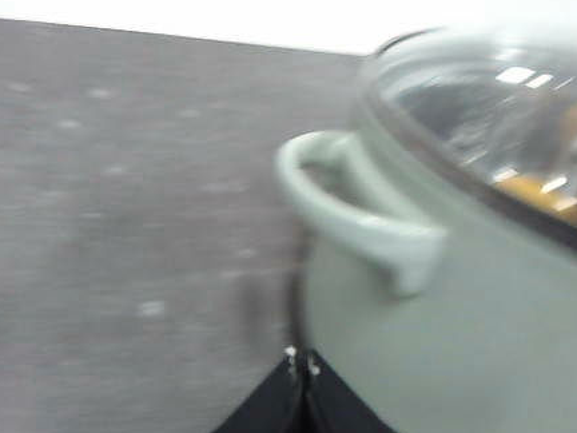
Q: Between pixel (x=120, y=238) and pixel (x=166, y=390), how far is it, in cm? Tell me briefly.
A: A string stretched from pixel (x=166, y=390) to pixel (x=120, y=238) would measure 12.4 centimetres.
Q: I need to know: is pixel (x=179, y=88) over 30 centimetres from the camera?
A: Yes
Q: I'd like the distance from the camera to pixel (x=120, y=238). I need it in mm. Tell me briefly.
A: The camera is separated from pixel (x=120, y=238) by 367 millimetres.
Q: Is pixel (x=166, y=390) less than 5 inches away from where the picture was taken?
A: No
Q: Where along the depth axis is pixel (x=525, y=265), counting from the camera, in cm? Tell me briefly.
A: In camera coordinates, pixel (x=525, y=265) has a depth of 16.9 centimetres.
